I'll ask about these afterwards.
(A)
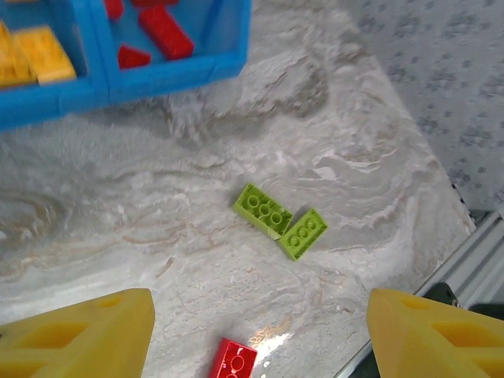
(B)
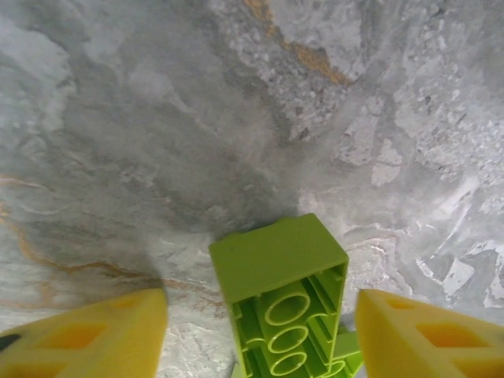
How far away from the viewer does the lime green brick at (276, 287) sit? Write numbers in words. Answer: seventy-two millimetres
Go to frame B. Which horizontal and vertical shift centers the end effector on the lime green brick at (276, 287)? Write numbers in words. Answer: four millimetres right / twenty millimetres up
